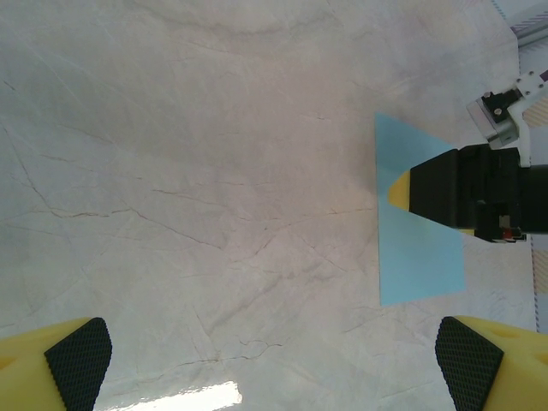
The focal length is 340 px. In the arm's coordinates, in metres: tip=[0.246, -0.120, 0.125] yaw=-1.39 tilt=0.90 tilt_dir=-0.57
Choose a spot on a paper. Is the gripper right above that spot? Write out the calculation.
Paper: pixel (421, 261)
Where the gripper would land: (135, 299)
Error right in the picture ≈ 0.306 m
Error up in the picture ≈ 0.016 m
Picture right, in the arm's axes = (cos(yaw), sin(yaw)) = (cos(-1.39), sin(-1.39)) = (0.180, -0.984)
Picture up, in the arm's axes = (-sin(yaw), cos(yaw)) = (0.984, 0.180)
Move = error right × picture right + error up × picture up = 0.306 × (0.180, -0.984) + 0.016 × (0.984, 0.180) = (0.071, -0.298) m
Target = tip + move = (0.246, -0.120) + (0.071, -0.298) = (0.317, -0.418) m
Length of the move = √(0.071² + (-0.298)²) = 0.306 m
Lined up (within 0.02 m)? 0.306 ≥ 0.02, so no
